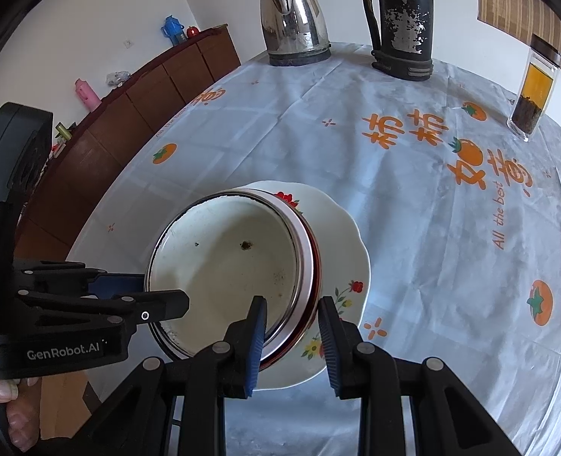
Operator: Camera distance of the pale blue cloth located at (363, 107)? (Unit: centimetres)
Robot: 31.5 cm
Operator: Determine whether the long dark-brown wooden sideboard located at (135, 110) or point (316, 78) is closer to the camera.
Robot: Point (316, 78)
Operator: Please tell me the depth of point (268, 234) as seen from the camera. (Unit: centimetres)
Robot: 16.0 cm
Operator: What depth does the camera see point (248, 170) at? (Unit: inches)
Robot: 11.6 in
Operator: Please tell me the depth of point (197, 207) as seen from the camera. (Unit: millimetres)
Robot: 159 mm
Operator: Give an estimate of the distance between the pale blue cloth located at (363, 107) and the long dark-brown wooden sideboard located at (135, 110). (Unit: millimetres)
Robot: 1886 mm
